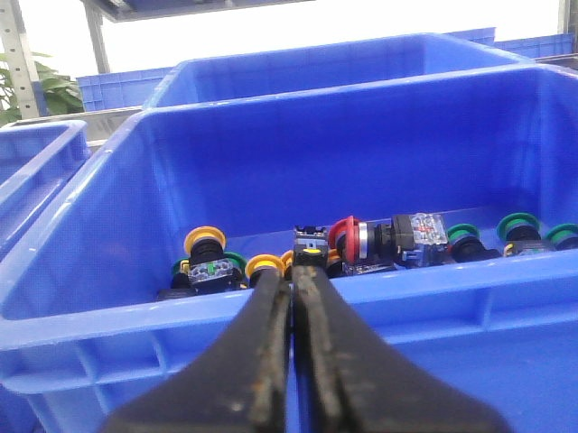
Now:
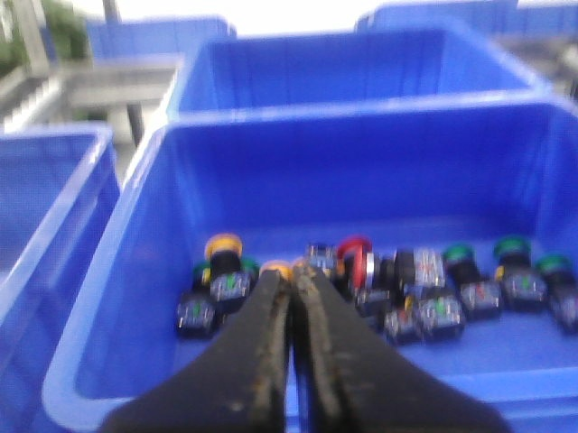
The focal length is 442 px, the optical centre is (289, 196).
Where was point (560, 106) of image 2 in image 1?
[547, 68]
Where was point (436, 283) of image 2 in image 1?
[438, 243]
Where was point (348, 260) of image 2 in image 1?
[340, 240]
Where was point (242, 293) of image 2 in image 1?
[224, 273]
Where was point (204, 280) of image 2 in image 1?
[182, 271]
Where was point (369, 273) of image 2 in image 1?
[363, 243]
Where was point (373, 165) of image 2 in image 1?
[361, 149]
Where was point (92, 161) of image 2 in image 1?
[60, 144]
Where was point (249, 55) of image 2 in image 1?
[233, 74]
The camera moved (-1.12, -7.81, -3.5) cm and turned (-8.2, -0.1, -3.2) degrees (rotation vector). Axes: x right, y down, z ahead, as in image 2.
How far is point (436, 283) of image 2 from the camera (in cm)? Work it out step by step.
Match in image 1: (438, 243)
Lens distortion: small
Without the rotation = (438, 243) rotated by (8.2, 0.1, 3.2) degrees = (437, 188)
Disparity in y = 188 − 283 = -95 px
Pixels from centre = 188 − 196 = -8 px
Depth = (focal length × move down − pixels from centre × move ahead) ÷ disparity = (442 × (-7.81) − (-8) × (-3.5)) ÷ (-95) = (-3452.02 − 28) ÷ (-95) = -3480.02 ÷ (-95) = 36.6 cm
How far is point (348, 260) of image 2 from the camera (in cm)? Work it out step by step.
Match in image 1: (340, 240)
Lens distortion: small
Without the rotation = (340, 240) rotated by (8.2, 0.1, 3.2) degrees = (340, 179)
Disparity in y = 179 − 260 = -81 px
Pixels from centre = 179 − 196 = -17 px
Depth = (focal length × move down − pixels from centre × move ahead) ÷ disparity = (442 × (-7.81) − (-17) × (-3.5)) ÷ (-81) = (-3452.02 − 59.5) ÷ (-81) = -3511.52 ÷ (-81) = 43.4 cm
